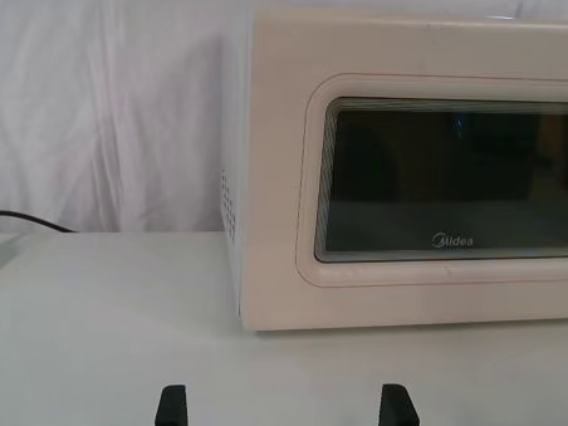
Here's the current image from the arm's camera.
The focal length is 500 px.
Input: Range to the surface at 473,228?
1. 219 millimetres
2. 120 millimetres
3. 65 millimetres
4. 401 millimetres
Output: 4. 401 millimetres
Input: Along the optical axis, what's the offset from the surface at 88,347 to the surface at 219,53?
1. 119 millimetres
2. 58 millimetres
3. 245 millimetres
4. 504 millimetres
Output: 3. 245 millimetres
Input: For the surface at 76,234 and the surface at 437,72, which is farther from the camera?
1. the surface at 437,72
2. the surface at 76,234
Output: 2. the surface at 76,234
Input: The surface at 380,81 is how far from the camera?
1. 125 millimetres
2. 334 millimetres
3. 204 millimetres
4. 547 millimetres
Output: 2. 334 millimetres
Input: In the actual world, the surface at 342,156 is how far from the surface at 437,72?
1. 83 millimetres
2. 53 millimetres
Output: 1. 83 millimetres
Input: What's the depth of the surface at 342,156 in this frame?
1. 355 millimetres
2. 772 millimetres
Output: 1. 355 millimetres
Input: Measure the straight-line distance from the surface at 88,347 to the surface at 380,81.
1. 294 millimetres
2. 536 millimetres
3. 977 millimetres
Output: 1. 294 millimetres
